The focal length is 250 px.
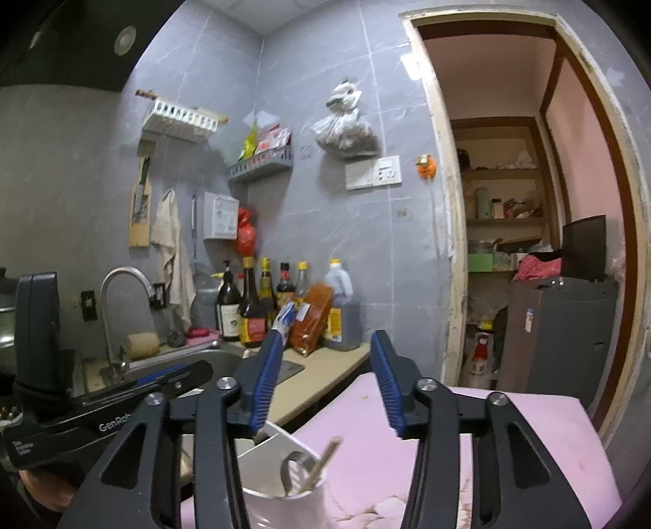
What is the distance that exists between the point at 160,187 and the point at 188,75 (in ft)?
1.65

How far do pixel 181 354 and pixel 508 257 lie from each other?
1.96 m

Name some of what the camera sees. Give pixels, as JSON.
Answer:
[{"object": "white utensil holder", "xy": [281, 501]}, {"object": "pink tabletop", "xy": [556, 434]}]

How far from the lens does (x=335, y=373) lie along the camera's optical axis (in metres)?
0.53

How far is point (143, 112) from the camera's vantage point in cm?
54.0

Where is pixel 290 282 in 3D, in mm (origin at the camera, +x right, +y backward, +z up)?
(-109, -832, -35)

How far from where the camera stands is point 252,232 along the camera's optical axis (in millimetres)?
882

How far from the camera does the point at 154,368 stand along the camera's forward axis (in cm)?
52.7

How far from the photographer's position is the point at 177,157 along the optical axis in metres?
0.69

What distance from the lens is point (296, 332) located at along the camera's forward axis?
676 millimetres

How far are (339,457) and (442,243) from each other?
1.828 ft

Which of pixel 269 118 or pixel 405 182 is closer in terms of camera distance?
pixel 405 182

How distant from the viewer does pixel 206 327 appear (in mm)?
792

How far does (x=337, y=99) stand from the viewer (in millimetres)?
631

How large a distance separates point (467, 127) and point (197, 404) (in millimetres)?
2263

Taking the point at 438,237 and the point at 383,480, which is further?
the point at 438,237

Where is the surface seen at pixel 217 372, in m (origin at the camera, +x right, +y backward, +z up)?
(-0.321, -0.668, -0.305)
